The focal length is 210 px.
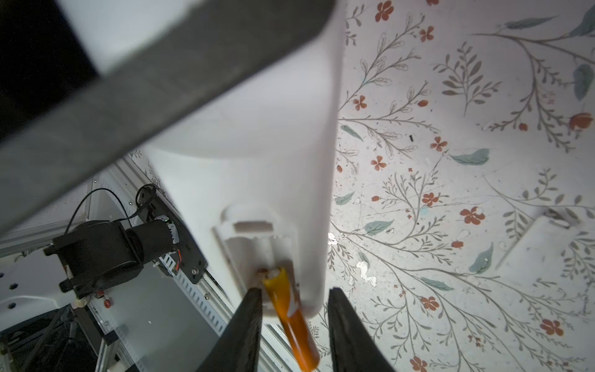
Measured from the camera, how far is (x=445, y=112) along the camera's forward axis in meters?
0.189

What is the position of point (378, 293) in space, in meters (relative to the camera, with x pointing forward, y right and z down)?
(0.240, 0.096, 0.122)

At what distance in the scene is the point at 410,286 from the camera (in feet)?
0.733

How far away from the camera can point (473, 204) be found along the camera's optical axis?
0.621 feet

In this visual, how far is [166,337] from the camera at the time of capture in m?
0.469

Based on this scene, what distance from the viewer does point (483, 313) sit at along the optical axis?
198 millimetres

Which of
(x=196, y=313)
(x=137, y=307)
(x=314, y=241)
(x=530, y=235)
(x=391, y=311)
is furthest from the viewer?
(x=137, y=307)

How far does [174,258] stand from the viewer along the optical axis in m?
0.393

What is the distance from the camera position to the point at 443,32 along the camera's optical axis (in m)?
0.181

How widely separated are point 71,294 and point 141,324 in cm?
34.8

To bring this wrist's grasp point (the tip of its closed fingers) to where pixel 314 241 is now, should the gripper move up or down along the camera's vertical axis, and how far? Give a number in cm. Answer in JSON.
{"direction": "up", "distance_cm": 3.2}

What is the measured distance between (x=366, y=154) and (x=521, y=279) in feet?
0.537

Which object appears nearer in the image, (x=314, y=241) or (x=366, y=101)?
(x=314, y=241)

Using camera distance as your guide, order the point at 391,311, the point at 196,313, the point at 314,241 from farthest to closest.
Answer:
the point at 196,313
the point at 391,311
the point at 314,241

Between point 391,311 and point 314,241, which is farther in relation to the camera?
point 391,311

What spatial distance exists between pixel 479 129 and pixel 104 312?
0.940 metres

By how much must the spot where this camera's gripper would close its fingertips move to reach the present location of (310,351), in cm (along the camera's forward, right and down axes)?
(0.2, 0.8, 2.4)

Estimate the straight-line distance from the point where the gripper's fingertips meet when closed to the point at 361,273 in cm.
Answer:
17.9

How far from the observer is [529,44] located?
0.524 ft

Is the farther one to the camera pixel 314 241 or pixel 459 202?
pixel 459 202

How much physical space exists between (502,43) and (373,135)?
11.5 cm

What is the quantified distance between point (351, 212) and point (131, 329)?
26.48 inches

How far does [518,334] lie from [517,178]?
0.134 metres

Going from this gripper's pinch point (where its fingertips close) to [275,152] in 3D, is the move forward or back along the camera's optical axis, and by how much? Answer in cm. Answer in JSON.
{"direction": "back", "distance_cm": 4.8}

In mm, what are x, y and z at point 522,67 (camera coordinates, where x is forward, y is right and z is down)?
(163, 179, -84)

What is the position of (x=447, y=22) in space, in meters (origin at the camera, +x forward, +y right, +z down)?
(0.179, 0.131, -0.128)

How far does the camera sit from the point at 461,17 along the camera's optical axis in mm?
175
